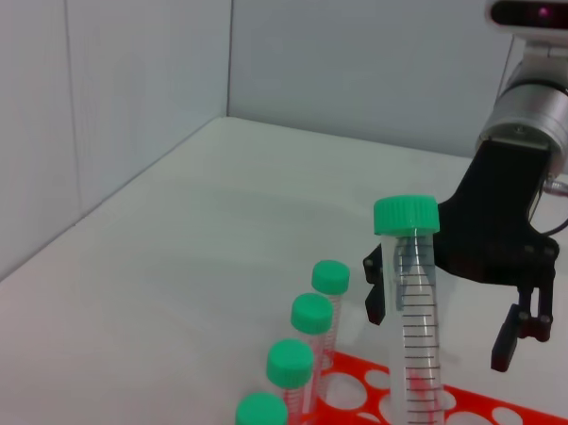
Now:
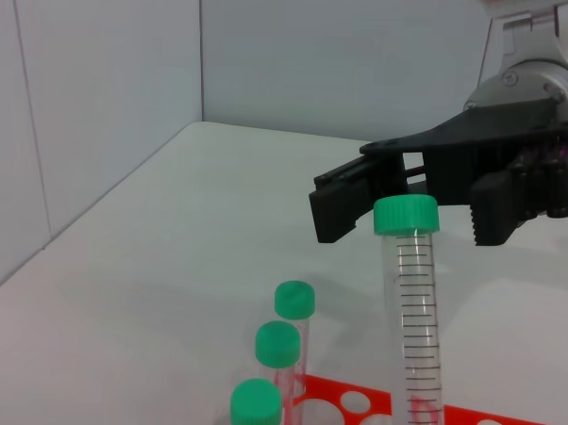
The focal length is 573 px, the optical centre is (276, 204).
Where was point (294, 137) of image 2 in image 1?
[316, 136]
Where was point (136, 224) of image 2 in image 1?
[163, 209]
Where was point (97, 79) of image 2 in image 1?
[135, 67]
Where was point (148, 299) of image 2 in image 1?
[175, 278]
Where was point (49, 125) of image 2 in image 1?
[89, 107]
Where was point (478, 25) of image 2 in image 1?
[504, 36]
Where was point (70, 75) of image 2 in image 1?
[111, 61]
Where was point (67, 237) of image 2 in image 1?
[98, 216]
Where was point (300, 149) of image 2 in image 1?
[322, 148]
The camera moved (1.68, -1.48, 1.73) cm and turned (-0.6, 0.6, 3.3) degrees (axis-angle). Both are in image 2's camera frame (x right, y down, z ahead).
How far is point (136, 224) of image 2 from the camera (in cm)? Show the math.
Match in image 1: (163, 209)
Lens distortion: small
Corrected for the turn = (163, 209) rotated by (0.6, -0.6, -3.3) degrees = (157, 210)
Shift in x = 157 - 136 = 21 px
Pixels from centre = 157 - 276 = -119 px
Depth = (focal length * move right - pixels from centre * move ahead) / shift = (573 * 1.68 - (-119) * 1.73) / 21 = (962.64 - (-205.87)) / 21 = 1168.51 / 21 = 55.6 cm
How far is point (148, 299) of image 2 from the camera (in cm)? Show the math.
Match in image 1: (175, 278)
Lens distortion: small
Corrected for the turn = (175, 278) rotated by (0.6, -0.6, -3.3) degrees = (173, 278)
Shift in x = 173 - 148 = 25 px
Pixels from centre = 173 - 276 = -103 px
Depth = (focal length * move right - pixels from centre * move ahead) / shift = (573 * 1.68 - (-103) * 1.73) / 25 = (962.64 - (-178.19)) / 25 = 1140.83 / 25 = 45.6 cm
